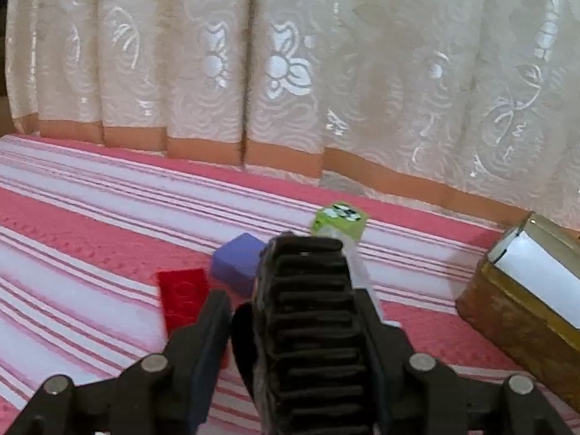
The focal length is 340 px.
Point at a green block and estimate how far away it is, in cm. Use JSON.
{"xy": [339, 214], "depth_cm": 28.8}
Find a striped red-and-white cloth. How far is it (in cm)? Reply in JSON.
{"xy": [14, 272], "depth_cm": 19.1}
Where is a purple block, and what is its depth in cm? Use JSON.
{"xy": [234, 262], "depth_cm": 23.0}
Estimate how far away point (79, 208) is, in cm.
27.5
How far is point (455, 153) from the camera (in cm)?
36.4
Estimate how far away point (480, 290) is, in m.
0.224
